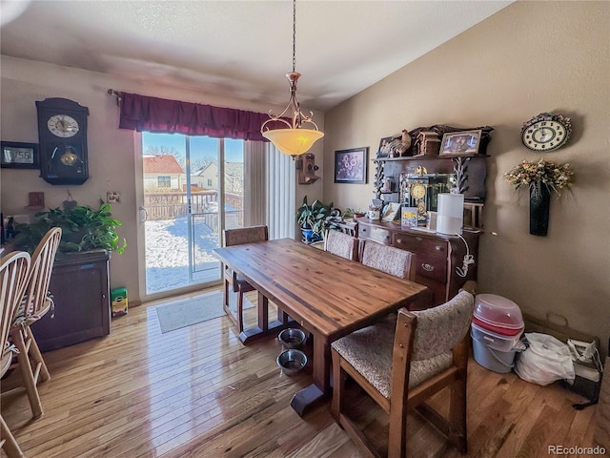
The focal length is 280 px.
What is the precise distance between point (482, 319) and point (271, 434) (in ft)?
5.45

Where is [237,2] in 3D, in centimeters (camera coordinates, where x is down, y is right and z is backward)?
(-155, -46, -193)

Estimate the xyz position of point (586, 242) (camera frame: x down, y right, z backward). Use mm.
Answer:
(102, 2069, -2070)

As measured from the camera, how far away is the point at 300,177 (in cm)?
401

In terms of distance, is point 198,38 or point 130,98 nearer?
point 198,38

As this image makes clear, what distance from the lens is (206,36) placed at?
7.32 feet

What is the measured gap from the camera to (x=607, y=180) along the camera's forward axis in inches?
77.1

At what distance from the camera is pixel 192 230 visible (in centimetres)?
345

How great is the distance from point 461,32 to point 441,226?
181 centimetres

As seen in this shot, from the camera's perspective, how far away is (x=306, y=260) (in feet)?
7.29

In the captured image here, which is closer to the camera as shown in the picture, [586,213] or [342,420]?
[342,420]

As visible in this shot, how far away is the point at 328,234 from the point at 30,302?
83.9 inches

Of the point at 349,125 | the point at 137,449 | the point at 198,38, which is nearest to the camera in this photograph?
the point at 137,449

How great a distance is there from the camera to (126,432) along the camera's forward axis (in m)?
1.54

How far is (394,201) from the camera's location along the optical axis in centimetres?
331

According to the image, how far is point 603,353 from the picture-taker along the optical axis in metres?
2.05

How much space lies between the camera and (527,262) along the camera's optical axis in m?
2.38

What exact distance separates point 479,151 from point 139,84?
3.30m

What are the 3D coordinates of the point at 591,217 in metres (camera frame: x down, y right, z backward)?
(-0.09, 2.07, -2.04)

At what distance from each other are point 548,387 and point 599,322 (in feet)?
2.16

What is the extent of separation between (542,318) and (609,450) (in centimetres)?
107

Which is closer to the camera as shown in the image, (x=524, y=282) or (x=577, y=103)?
(x=577, y=103)

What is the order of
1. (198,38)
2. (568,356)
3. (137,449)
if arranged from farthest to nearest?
(198,38) → (568,356) → (137,449)
